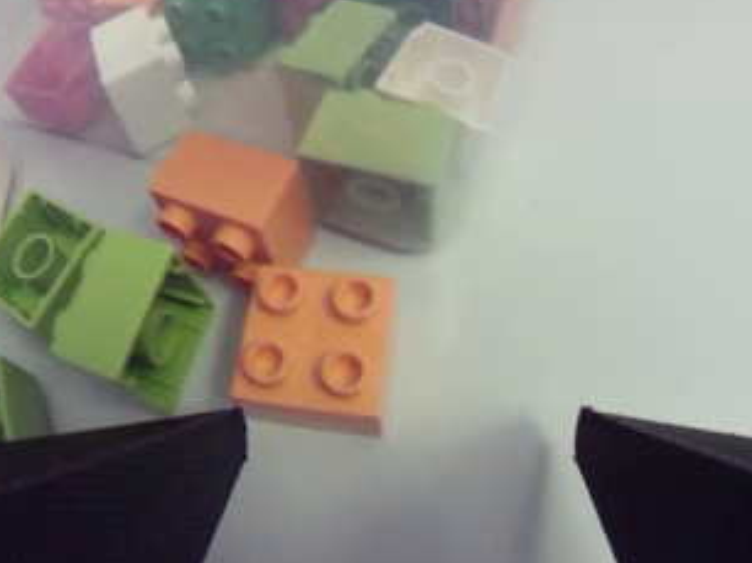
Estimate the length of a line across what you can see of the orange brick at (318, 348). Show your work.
Actual span ≈ 3.1 cm
Edge pixels: (242, 340), (386, 356)
Apparent span = √((386 - 242)² + (356 - 340)²) = 145 px
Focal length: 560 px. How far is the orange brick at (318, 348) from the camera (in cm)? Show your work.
Distance = focal length × actual span / apparent span = 560 × 3.1 / 145 = 12.0 cm
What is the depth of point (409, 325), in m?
0.137
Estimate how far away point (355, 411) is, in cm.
10.8
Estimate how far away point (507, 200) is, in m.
0.155
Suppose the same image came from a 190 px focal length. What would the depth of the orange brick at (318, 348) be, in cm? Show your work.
Distance = focal length × actual span / apparent span = 190 × 3.1 / 145 = 4.1 cm
